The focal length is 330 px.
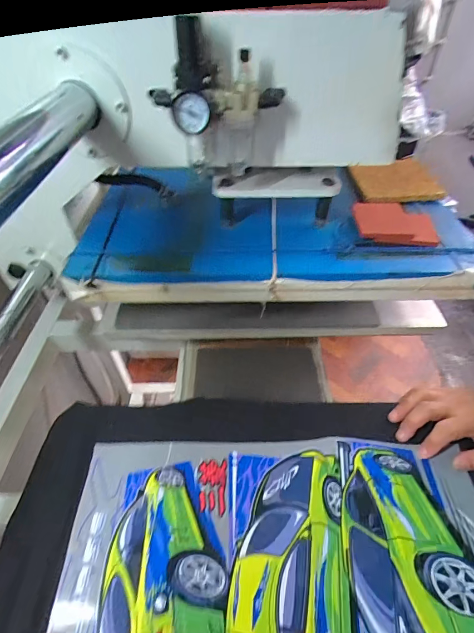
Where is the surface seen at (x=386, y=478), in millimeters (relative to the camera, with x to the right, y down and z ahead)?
(169, 184, 371)

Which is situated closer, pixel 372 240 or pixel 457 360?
pixel 372 240

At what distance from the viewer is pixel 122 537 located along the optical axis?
1.105 feet

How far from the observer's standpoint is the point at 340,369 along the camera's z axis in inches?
61.20

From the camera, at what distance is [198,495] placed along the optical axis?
0.363m

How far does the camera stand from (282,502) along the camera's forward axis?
357 millimetres

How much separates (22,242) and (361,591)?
64.7cm

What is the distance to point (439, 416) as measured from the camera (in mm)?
390

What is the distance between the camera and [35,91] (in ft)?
1.361

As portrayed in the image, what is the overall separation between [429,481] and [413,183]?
0.489 metres

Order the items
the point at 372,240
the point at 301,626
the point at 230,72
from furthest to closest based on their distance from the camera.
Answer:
the point at 372,240
the point at 230,72
the point at 301,626

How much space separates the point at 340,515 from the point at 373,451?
0.087 meters

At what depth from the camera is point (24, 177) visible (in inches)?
17.97

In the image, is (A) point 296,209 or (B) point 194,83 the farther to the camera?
(A) point 296,209

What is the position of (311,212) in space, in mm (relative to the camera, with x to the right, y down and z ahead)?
(114, -158, 498)

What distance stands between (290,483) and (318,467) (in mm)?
39

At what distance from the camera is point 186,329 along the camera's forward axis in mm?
561

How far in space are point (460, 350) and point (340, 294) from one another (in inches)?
61.71

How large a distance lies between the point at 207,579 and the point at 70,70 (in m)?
0.569

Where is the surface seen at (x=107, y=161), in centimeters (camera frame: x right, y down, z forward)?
(-18.1, -21.5, 45.7)

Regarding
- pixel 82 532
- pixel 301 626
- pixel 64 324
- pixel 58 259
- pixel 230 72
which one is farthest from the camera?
pixel 64 324

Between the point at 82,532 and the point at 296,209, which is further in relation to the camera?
the point at 296,209

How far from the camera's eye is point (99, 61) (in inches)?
14.37
